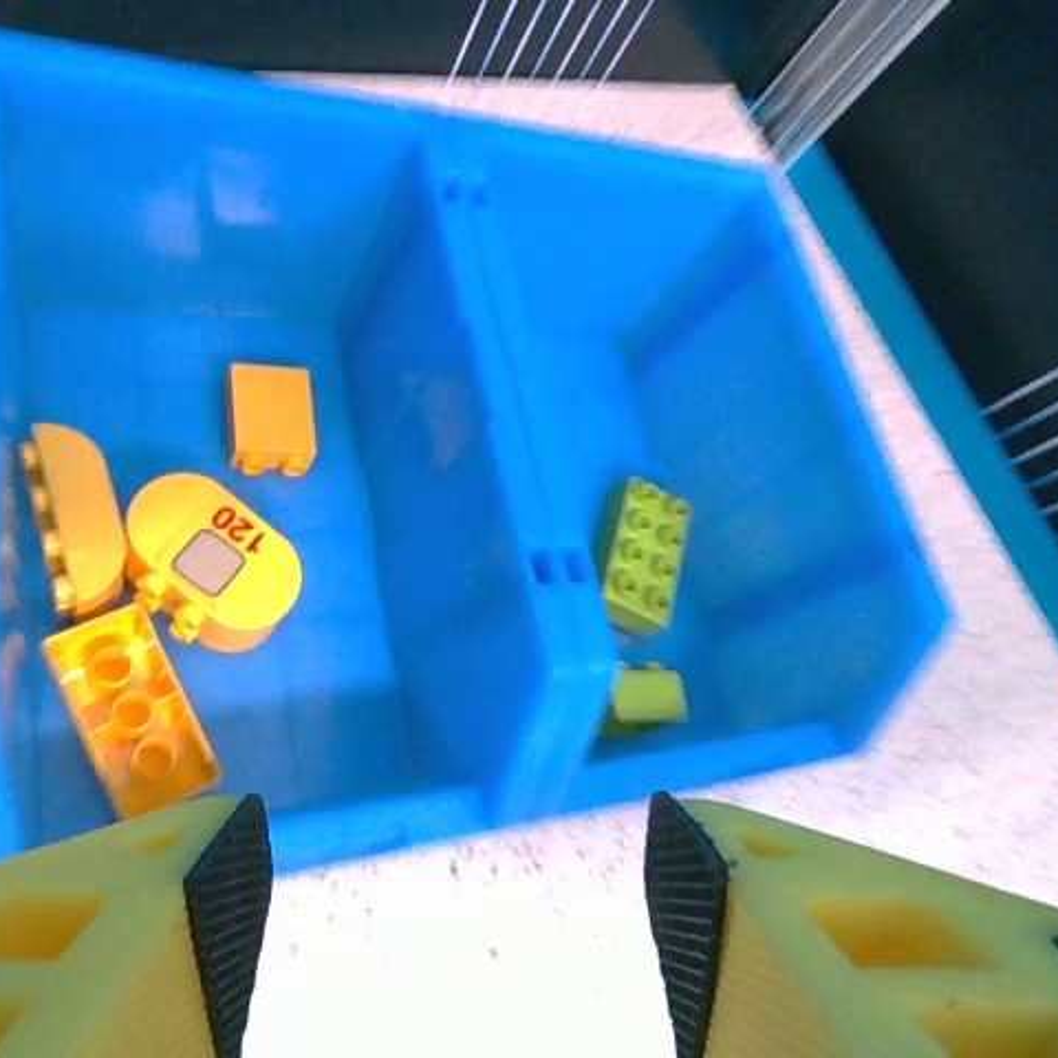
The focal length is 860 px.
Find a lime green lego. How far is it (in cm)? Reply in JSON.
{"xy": [651, 530], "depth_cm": 37.7}
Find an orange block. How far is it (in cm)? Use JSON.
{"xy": [267, 397], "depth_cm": 33.6}
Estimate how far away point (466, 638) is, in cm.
27.3
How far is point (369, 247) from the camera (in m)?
0.333
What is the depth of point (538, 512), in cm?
24.8
